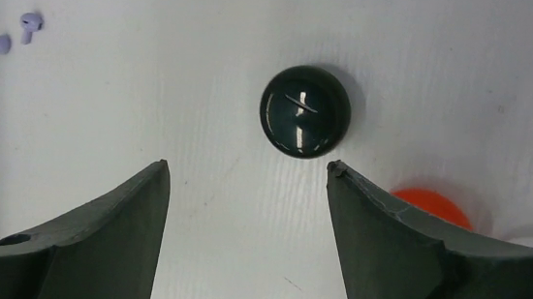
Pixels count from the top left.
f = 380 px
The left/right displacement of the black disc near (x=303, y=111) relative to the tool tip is 1.1 inches to the right.
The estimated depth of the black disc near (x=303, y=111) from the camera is 7.5 inches.
